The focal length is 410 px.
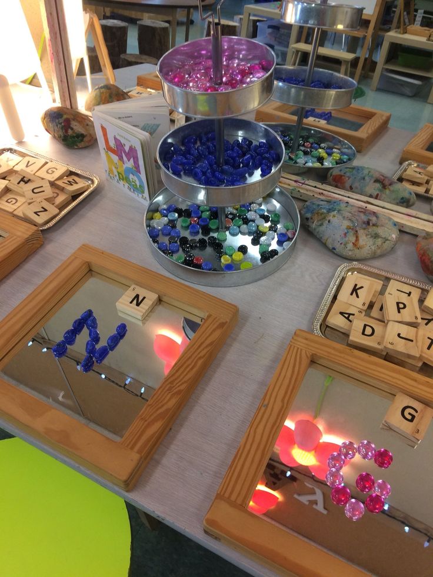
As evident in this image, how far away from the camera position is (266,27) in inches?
135

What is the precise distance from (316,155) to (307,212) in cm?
25

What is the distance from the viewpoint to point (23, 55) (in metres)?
1.06

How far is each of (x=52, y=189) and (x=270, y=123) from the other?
0.60m

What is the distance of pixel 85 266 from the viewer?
756 mm

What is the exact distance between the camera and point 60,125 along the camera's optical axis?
1.05 metres

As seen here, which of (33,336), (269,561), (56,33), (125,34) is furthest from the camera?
(125,34)

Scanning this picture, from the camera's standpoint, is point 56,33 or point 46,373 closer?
point 46,373

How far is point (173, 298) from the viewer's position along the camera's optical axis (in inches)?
28.0

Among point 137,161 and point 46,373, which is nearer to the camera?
point 46,373

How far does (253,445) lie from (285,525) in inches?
3.8

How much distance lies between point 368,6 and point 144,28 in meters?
1.52

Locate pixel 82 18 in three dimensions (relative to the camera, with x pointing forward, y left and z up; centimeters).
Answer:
(113, 37, 74)

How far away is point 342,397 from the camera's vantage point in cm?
61

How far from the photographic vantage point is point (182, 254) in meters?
0.80

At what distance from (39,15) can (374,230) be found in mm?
1163

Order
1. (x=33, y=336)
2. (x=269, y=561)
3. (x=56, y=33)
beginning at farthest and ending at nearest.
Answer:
(x=56, y=33), (x=33, y=336), (x=269, y=561)

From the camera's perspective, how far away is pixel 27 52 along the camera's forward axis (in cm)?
106

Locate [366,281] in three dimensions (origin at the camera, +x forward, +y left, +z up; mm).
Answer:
(728, -265, 12)

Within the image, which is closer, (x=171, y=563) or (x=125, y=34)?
(x=171, y=563)

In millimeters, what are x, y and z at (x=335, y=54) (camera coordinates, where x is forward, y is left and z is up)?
(2697, -778, 1526)

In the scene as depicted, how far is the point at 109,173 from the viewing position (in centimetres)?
97

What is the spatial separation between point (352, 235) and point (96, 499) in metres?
0.64
